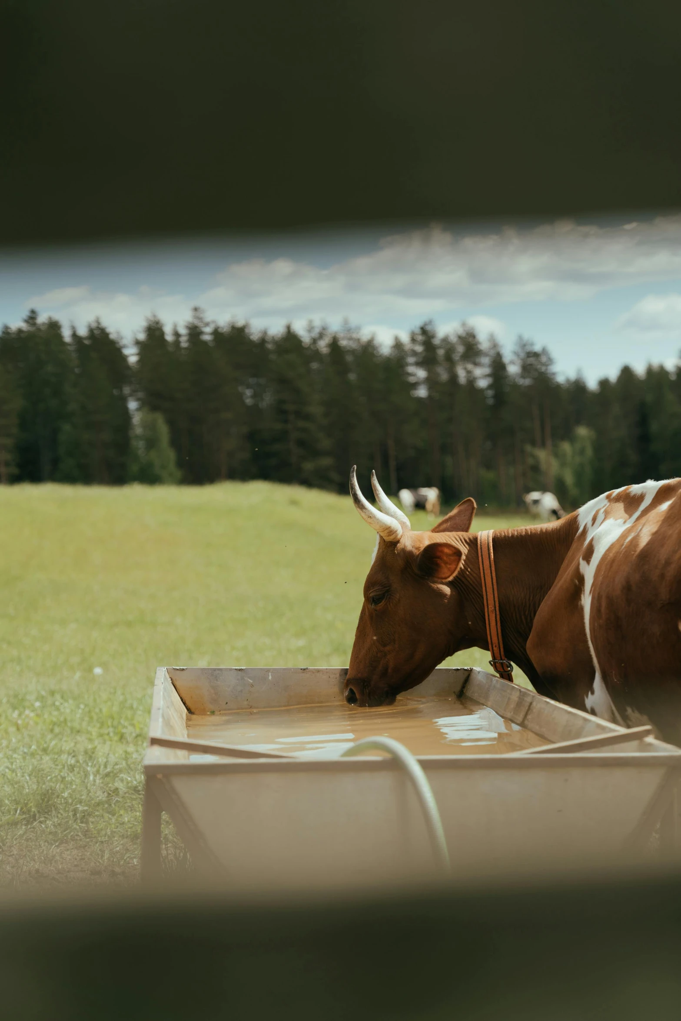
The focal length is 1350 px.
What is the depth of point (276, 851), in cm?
290.9
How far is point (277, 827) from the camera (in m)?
2.89
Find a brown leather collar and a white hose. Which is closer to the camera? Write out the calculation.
Brown leather collar: at (492, 606), depth ≈ 442.7 cm
White hose: at (419, 789), depth ≈ 280.9 cm
Depths: 280.9 < 442.7
Closer to the camera: white hose
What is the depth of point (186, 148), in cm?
255.2
